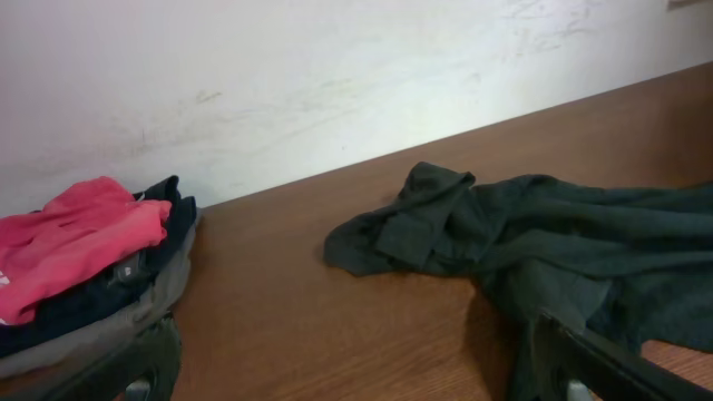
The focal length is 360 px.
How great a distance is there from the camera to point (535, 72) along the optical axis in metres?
0.68

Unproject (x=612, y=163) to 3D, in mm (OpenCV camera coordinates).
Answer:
(346, -52, 488)

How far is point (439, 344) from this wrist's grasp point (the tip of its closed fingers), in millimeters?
221

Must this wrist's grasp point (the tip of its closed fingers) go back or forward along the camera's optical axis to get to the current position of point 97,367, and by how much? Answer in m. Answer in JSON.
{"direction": "back", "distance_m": 0.029}

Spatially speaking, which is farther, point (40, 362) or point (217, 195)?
point (217, 195)

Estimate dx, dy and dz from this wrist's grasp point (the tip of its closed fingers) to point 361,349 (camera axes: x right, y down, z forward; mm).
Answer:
(4, 89, 205)

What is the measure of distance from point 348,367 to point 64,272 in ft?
0.94

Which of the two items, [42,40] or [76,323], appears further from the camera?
[42,40]

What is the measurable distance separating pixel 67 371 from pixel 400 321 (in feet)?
0.92

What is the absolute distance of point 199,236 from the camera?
52.2cm

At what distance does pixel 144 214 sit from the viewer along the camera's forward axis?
0.40 m

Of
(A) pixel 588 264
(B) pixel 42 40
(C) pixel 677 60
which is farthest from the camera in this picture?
(C) pixel 677 60

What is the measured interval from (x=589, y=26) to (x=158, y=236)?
0.79m

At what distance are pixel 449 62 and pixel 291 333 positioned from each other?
1.680ft

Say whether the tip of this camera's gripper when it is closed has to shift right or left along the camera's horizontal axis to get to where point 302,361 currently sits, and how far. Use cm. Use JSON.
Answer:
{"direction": "left", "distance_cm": 4.5}

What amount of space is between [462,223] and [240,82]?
38.8 centimetres

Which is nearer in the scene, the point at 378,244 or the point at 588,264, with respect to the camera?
the point at 588,264

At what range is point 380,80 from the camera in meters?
0.60

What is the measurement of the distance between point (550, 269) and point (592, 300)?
61 mm

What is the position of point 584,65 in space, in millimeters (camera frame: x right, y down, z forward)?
(441, -265, 698)

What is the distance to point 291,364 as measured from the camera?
0.30m

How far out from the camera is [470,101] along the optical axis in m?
0.66

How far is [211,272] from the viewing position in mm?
437

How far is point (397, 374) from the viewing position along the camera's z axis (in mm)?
274

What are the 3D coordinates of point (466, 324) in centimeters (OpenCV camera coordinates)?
(9.1, 10.3, 30.2)

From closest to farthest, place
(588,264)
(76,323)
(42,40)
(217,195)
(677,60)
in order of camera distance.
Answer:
(588,264), (76,323), (42,40), (217,195), (677,60)

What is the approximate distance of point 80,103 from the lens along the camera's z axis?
499 mm
